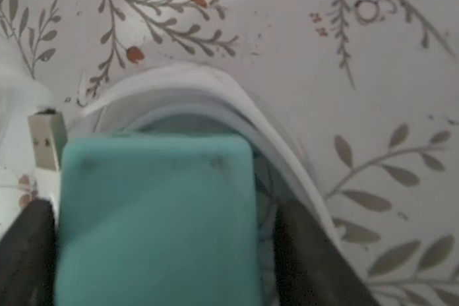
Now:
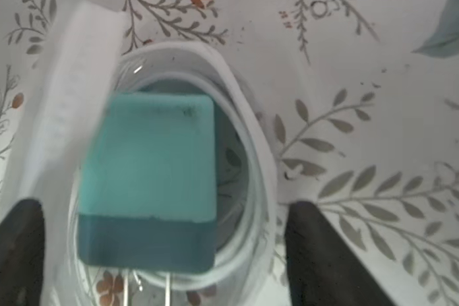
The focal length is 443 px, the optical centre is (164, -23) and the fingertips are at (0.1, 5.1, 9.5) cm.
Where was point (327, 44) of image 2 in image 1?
[379, 60]
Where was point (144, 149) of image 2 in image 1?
[154, 224]
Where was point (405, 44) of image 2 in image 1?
out of view
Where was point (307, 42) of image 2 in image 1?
[350, 57]
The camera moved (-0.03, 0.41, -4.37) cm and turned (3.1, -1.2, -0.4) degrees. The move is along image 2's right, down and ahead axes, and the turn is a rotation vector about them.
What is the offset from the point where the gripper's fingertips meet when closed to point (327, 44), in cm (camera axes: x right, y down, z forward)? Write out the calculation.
In image 1: (379, 60)
Lens distortion: small
With the camera's turn undone = (379, 60) rotated by (-3.1, 1.2, 0.4) degrees = (393, 88)
Disparity in x = 393 - 327 = 66 px
Pixels from centre = 393 - 164 = 229 px
Depth = (focal length * move right - pixels from centre * move ahead) / disparity = (443 * (-0.03) - 229 * (-4.37)) / 66 = (-13.29 - (-1000.73)) / 66 = 987.44 / 66 = 15.0 cm
Right of the camera: about 5.5 cm
Down from the camera: about 2.1 cm
Offset = (right, down, depth) - fingertips = (5.5, 2.1, 15.0) - (0.1, 5.1, 9.5) = (5.4, -3.0, 5.5) cm
Between the fingers? no
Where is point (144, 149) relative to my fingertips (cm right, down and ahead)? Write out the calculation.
In image 1: (154, 224)
Lens distortion: small
With the camera's turn undone = (154, 224) rotated by (-3.1, 1.2, 0.4) degrees = (161, 256)
Disparity in y = 256 - 149 = 107 px
Pixels from centre = 256 - (-23) = 279 px
Depth = (focal length * move down - pixels from centre * move ahead) / disparity = (443 * 0.41 - 279 * (-4.37)) / 107 = (181.63 - (-1219.23)) / 107 = 1400.86 / 107 = 13.1 cm
Right of the camera: about -0.6 cm
Down from the camera: about 4.8 cm
Offset = (right, down, depth) - fingertips = (-0.6, 4.8, 13.1) - (0.1, 5.1, 9.5) = (-0.7, -0.3, 3.6) cm
Between the fingers? no
